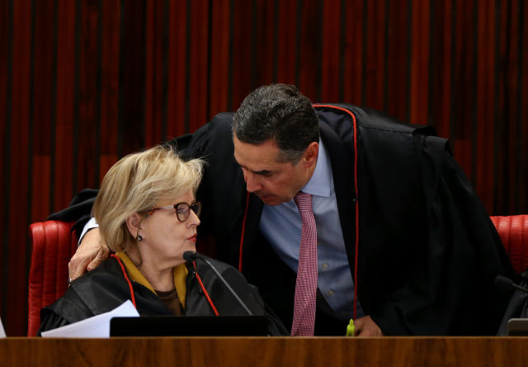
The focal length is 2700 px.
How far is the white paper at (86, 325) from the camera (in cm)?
548.6
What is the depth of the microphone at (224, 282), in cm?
569.8
